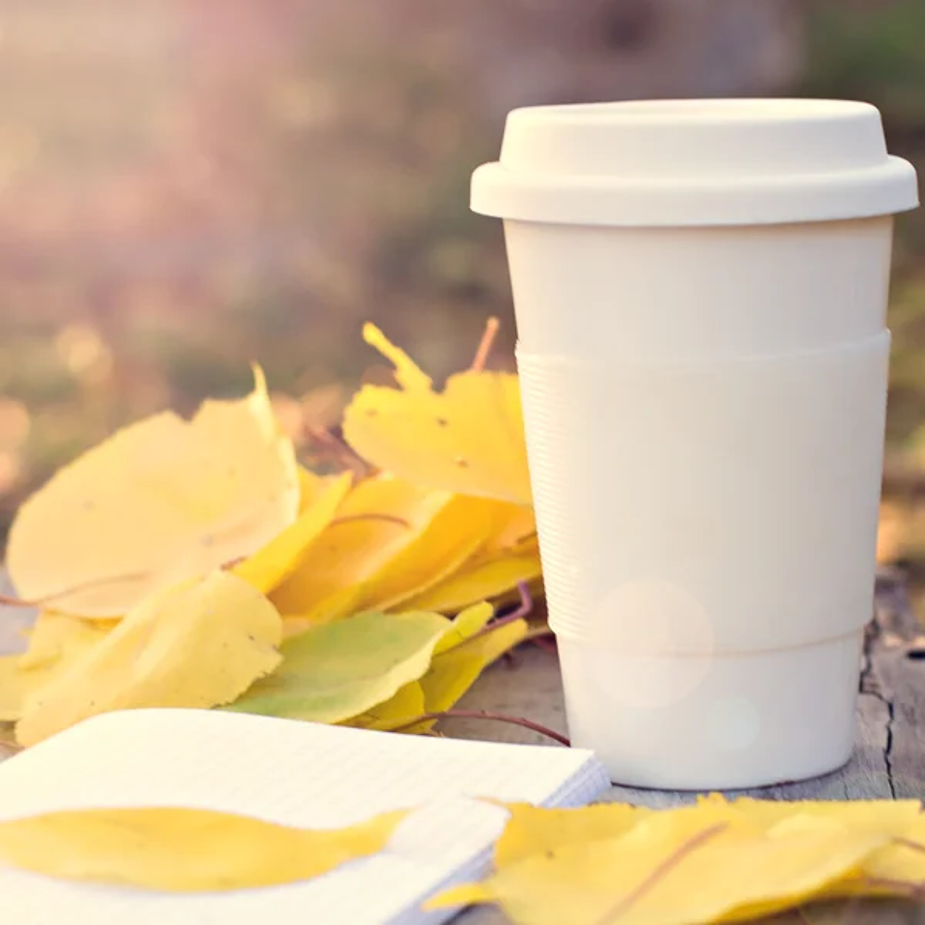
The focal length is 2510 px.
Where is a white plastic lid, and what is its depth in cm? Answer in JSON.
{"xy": [694, 164], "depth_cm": 52.2}
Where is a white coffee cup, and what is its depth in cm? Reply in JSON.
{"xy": [703, 420], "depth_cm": 53.1}
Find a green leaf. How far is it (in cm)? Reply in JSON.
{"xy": [346, 666], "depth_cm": 59.7}
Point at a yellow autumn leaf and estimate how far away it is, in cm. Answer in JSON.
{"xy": [165, 655], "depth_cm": 58.2}
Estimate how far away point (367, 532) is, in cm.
64.9
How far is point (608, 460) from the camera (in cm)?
54.0
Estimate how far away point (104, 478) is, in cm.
66.9
